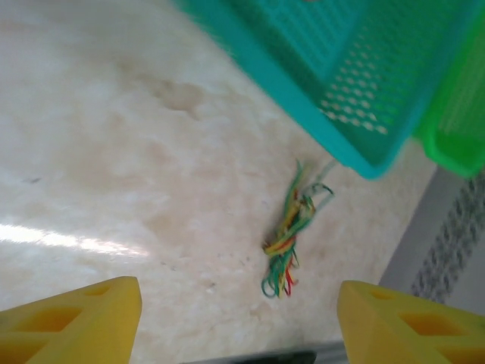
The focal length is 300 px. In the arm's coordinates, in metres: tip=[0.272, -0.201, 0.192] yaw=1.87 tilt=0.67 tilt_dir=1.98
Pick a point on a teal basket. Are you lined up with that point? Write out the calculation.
Teal basket: at (356, 68)
Spot straight below the gripper: (94, 159)
Error right in the image ≈ 0.263 m
Error up in the image ≈ 0.062 m
Image right, in the arm's axes = (cos(yaw), sin(yaw)) = (cos(1.87), sin(1.87)) = (-0.295, 0.956)
Image up, in the arm's axes = (-sin(yaw), cos(yaw)) = (-0.956, -0.295)
Move = error right × image right + error up × image up = 0.263 × (-0.295, 0.956) + 0.062 × (-0.956, -0.295) = (-0.137, 0.233) m
Target = tip + move = (0.272, -0.201) + (-0.137, 0.233) = (0.135, 0.032) m
Length of the move = √((-0.137)² + 0.233²) = 0.270 m
Lined up (within 0.02 m)? 0.270 ≥ 0.02, so no
